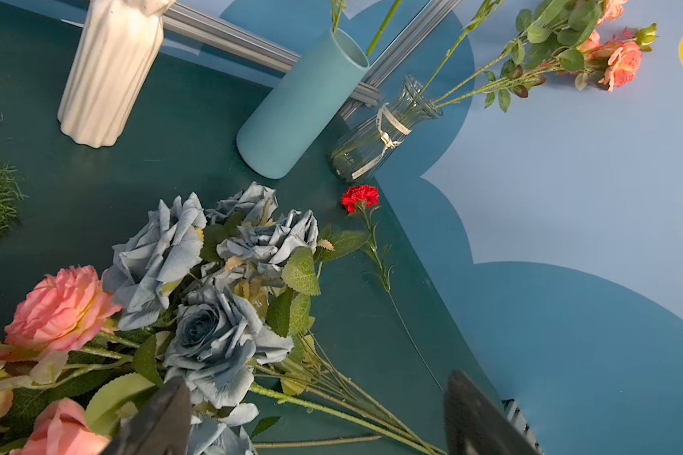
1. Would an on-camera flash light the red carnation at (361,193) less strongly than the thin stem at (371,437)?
Yes.
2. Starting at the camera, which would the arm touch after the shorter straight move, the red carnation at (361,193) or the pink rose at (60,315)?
The pink rose.
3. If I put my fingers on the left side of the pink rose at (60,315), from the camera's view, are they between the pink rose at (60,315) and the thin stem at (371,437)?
No.
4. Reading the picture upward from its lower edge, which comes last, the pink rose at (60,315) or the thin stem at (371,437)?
The pink rose.
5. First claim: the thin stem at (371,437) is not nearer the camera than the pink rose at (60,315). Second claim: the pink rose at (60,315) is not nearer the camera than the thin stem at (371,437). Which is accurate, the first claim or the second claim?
The first claim.
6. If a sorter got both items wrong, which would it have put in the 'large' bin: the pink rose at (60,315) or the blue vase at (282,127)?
The pink rose.
